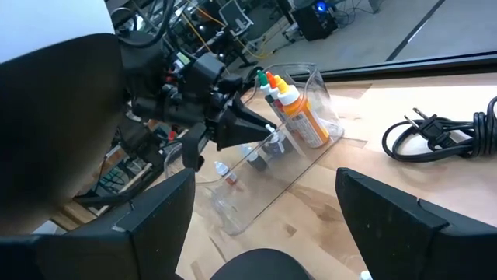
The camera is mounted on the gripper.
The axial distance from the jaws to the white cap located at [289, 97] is twenty-six centimetres.
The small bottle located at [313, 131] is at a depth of thirty-six centimetres.
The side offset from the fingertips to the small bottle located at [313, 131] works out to eight centimetres right.
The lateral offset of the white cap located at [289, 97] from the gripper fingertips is five centimetres right.
